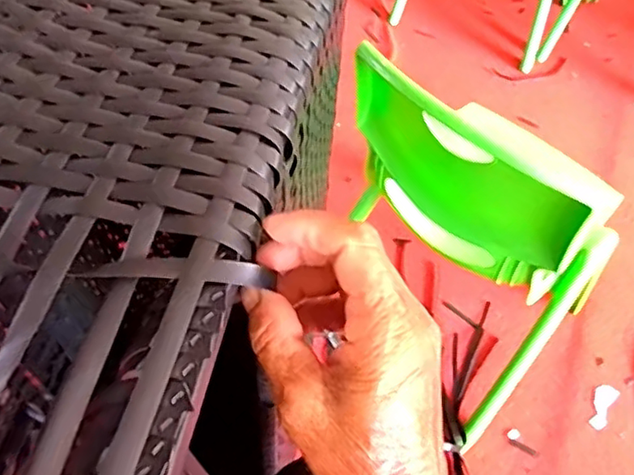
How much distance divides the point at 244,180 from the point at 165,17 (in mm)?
119

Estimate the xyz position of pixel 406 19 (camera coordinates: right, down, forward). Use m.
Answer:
(0.224, -0.547, 1.459)

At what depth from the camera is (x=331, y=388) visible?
221mm

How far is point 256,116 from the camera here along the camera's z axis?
26.9 centimetres

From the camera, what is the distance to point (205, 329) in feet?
0.708

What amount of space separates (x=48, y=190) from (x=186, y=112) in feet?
0.214

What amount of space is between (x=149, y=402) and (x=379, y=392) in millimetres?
76

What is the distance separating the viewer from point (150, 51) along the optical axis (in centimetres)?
28.9

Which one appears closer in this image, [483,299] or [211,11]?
[211,11]

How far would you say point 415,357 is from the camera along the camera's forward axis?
0.707 ft

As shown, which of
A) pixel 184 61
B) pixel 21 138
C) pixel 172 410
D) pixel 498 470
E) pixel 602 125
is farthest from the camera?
pixel 602 125

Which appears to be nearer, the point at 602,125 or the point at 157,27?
the point at 157,27

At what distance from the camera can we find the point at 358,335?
0.704 ft

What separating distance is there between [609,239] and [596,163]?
1.616ft

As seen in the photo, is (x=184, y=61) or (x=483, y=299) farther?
(x=483, y=299)

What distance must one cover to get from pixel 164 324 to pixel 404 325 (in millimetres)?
83

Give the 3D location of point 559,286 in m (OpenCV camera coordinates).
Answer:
(0.313, 0.063, 0.773)

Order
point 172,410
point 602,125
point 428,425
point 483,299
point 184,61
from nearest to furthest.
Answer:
point 172,410 → point 428,425 → point 184,61 → point 483,299 → point 602,125

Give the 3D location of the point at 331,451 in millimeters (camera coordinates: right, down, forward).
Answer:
(5, 75, 219)

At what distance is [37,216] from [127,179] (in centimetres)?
3.6

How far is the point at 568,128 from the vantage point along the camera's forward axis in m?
1.250

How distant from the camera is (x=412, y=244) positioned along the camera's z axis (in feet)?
3.496

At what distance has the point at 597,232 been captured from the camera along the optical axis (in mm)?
756
